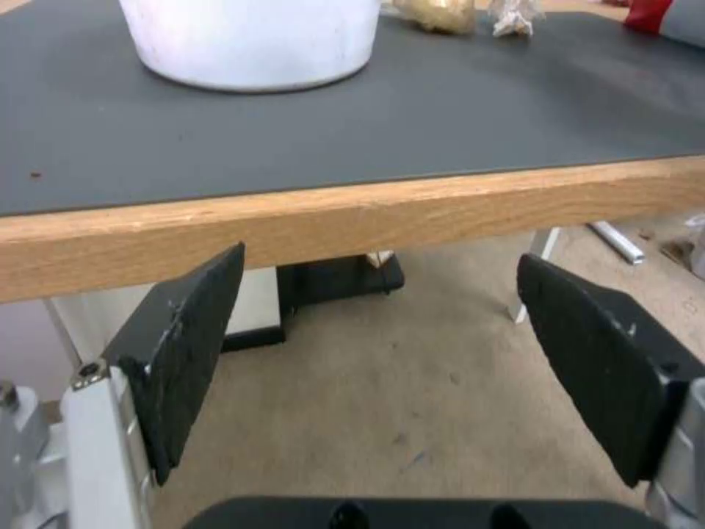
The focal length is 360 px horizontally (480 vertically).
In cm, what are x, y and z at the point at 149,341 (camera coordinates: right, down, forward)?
(-4.6, 1.3, 8.1)

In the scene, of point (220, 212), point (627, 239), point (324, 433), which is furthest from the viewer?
point (627, 239)

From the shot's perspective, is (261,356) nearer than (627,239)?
Yes

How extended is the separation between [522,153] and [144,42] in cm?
24.7

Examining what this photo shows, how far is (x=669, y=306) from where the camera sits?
1.324 m

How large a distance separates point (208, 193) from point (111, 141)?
71 millimetres

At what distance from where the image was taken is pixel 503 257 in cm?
147.8

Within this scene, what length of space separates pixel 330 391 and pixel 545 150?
894 millimetres

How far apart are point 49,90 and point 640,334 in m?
0.312

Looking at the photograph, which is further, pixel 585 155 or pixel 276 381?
pixel 276 381

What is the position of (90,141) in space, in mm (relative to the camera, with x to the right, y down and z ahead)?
(-136, -49, 183)

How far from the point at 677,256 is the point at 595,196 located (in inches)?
73.25

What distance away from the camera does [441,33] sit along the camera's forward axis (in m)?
0.390

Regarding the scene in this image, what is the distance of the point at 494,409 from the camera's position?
1004 mm

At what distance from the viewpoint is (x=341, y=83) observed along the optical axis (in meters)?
0.264

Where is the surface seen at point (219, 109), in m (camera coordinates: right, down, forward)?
(-0.081, -0.072, 0.218)

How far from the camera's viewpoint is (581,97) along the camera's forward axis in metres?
0.276

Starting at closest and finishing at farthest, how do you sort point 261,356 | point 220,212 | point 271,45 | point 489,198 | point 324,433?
point 220,212, point 489,198, point 271,45, point 324,433, point 261,356

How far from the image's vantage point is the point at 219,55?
0.716 ft

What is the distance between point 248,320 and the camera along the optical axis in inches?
43.87

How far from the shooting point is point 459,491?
2.814 ft

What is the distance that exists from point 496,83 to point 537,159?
10.9 centimetres

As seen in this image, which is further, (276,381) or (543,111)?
(276,381)
